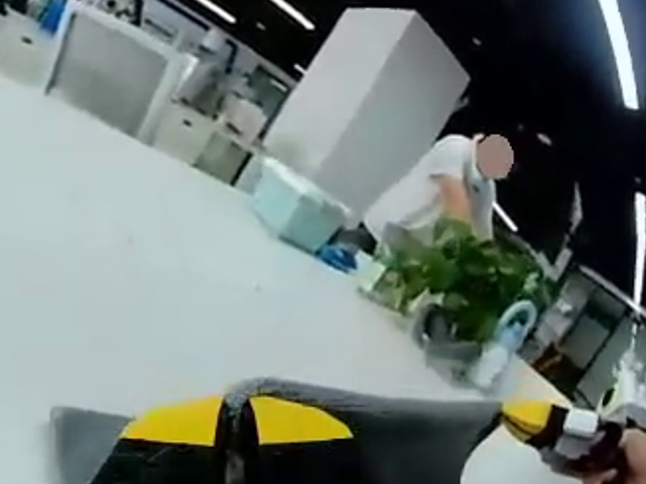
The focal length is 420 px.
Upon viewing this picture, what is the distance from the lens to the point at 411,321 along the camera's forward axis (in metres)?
0.901

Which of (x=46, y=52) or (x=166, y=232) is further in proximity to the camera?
(x=46, y=52)

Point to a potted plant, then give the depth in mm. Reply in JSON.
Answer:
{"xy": [463, 287], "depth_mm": 865}

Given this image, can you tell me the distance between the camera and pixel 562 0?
2183mm

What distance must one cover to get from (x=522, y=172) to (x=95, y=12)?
5.017 metres

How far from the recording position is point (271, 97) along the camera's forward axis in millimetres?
5791

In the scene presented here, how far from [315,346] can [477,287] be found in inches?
18.52

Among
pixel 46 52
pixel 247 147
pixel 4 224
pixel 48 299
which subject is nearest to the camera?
pixel 48 299

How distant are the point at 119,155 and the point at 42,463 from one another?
70.0cm

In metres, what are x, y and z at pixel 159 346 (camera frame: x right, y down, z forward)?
(-0.134, 0.090, 0.325)

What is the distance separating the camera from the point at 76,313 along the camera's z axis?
0.285 m

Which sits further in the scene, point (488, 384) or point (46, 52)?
point (46, 52)

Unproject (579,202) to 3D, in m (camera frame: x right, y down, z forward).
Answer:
(1.384, -0.173, 1.920)

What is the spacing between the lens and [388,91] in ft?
11.658

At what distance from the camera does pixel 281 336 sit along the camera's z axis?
49.6 cm

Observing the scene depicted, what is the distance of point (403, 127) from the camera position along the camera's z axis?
3.823 metres

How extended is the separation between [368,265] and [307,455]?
0.948m

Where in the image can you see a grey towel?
(398,421)

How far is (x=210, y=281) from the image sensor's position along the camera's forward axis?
1.673ft
